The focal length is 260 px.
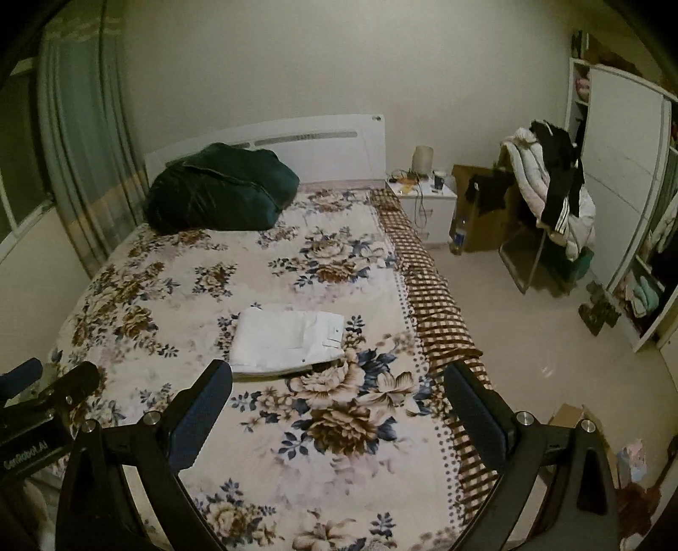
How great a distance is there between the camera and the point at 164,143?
135.9 centimetres

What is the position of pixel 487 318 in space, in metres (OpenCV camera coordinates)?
(0.899, 0.181, 1.378)

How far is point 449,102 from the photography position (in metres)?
1.39

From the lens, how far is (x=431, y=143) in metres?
1.61

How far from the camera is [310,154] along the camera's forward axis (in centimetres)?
156.2

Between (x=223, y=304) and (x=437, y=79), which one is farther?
(x=437, y=79)

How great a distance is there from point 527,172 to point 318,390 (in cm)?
170.3

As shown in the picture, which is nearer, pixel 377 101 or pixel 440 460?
pixel 440 460

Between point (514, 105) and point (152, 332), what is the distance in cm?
268.0

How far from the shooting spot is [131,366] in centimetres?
60.9

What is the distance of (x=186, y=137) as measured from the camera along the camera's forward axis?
1378 millimetres

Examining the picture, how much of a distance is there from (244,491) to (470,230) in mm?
1922

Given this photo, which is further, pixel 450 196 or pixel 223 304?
pixel 450 196

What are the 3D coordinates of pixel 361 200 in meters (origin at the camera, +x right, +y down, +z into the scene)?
(0.129, -0.495, 1.401)

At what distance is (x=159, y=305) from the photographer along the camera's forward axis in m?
0.81

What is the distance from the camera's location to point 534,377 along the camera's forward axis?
1047mm

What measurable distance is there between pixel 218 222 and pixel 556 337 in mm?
2083
